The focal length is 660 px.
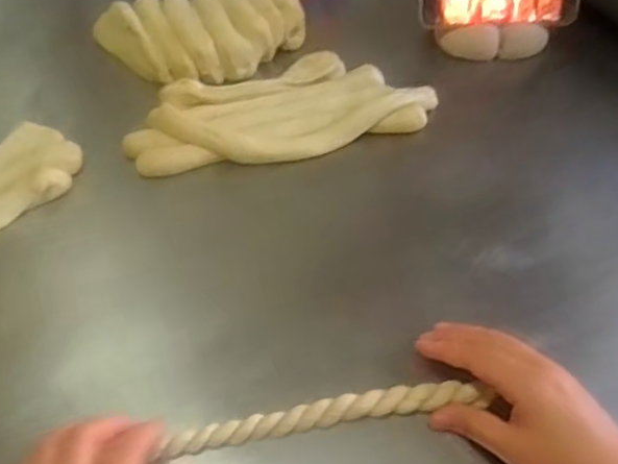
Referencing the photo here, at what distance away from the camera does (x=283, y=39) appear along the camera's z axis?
2.287 feet

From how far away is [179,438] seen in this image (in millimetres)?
401

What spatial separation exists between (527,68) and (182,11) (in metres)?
0.349

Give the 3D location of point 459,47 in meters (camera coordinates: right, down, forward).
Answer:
(0.147, -0.182, 0.716)

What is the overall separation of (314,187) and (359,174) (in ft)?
0.131

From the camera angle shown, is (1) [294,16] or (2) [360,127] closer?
(2) [360,127]

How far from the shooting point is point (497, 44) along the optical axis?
71.2cm

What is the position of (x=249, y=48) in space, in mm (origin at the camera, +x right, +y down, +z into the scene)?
(-62, -176, 672)

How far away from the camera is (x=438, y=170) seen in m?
0.579

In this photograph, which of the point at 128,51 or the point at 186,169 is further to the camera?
the point at 128,51

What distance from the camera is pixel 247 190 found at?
57.5 cm

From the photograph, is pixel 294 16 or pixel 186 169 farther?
pixel 294 16

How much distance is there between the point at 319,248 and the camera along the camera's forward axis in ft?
1.763

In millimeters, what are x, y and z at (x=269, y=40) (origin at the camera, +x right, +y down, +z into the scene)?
(-43, -186, 682)

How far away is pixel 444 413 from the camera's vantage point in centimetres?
42.4

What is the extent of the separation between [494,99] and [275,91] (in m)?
0.211

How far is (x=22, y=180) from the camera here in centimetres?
54.6

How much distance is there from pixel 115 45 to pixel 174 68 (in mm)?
75

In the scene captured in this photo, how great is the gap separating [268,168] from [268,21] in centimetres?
17.7

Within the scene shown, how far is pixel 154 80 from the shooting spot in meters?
0.659

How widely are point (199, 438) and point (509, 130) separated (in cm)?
38.8
